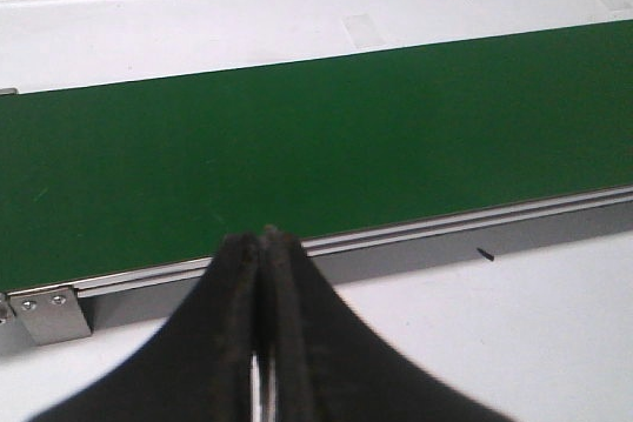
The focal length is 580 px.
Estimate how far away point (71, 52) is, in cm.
53.0
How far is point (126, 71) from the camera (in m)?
0.519
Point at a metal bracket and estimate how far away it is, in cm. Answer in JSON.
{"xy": [51, 313], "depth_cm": 33.2}
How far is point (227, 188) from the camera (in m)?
0.361
